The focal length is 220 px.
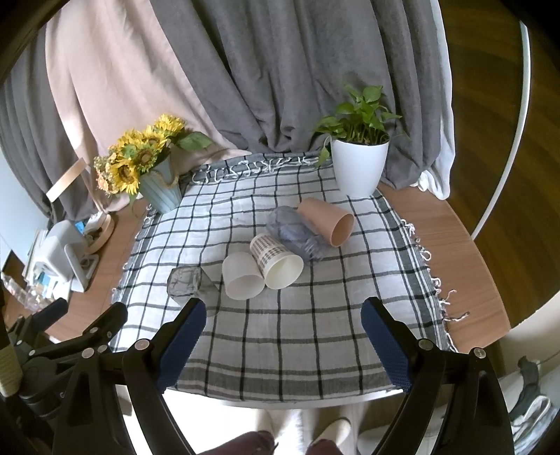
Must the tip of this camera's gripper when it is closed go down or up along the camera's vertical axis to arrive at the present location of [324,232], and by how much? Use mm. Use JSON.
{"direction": "up", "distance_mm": 50}

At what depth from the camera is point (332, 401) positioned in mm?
245

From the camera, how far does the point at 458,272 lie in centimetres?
33.1

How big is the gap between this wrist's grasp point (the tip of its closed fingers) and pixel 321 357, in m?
0.218

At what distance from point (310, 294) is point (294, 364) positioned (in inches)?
4.88

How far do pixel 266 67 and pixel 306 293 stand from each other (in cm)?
53.9

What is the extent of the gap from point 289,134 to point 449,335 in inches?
24.29

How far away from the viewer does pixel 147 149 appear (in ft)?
1.304

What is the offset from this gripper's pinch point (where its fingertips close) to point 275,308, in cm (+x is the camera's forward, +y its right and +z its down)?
(22.4, -1.4, 7.9)

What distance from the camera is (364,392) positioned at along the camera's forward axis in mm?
239

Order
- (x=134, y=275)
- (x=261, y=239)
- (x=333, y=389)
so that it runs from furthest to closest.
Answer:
(x=134, y=275) → (x=261, y=239) → (x=333, y=389)

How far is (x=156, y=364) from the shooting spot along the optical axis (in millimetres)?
62

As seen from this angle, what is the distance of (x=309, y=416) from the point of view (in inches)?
29.42

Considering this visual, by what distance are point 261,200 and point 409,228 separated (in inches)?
14.34

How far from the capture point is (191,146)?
0.505m

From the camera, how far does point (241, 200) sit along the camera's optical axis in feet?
1.838

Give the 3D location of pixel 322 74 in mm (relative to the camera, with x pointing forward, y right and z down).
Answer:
(445, 106, -442)

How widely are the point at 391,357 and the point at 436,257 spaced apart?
402mm

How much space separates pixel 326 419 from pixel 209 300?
2.849 feet

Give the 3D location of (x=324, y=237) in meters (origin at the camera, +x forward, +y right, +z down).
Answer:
(0.381, 0.074, -0.005)

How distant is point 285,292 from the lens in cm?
37.1

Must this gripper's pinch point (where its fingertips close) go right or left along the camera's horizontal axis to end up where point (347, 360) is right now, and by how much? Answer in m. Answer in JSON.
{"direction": "right", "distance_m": 0.095}

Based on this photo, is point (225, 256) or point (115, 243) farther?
point (115, 243)

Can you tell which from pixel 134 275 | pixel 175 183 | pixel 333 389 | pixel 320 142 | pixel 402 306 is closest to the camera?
pixel 333 389

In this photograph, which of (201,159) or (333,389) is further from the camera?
(201,159)

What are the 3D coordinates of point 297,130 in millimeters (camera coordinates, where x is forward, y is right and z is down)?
(521, 39, -292)

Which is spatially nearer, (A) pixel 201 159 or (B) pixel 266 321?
(B) pixel 266 321
